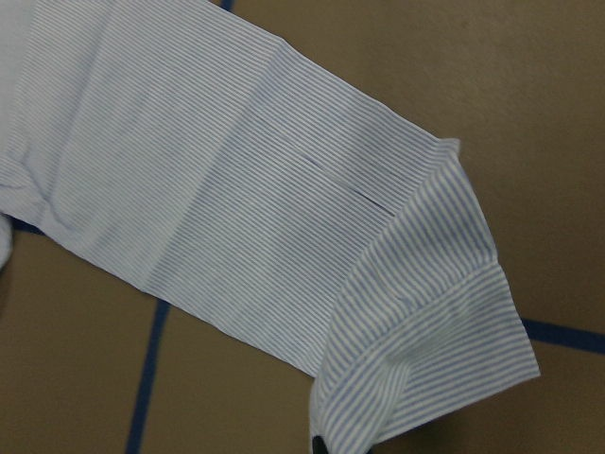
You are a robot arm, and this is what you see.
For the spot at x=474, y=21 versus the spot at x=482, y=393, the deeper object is the spot at x=474, y=21.
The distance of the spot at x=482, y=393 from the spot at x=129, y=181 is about 0.246 m.
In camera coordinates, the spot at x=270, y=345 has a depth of 0.255 m.
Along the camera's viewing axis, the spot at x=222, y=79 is 0.288 m out.
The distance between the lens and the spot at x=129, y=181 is 0.295 m.
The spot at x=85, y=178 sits 0.303 m from the camera.
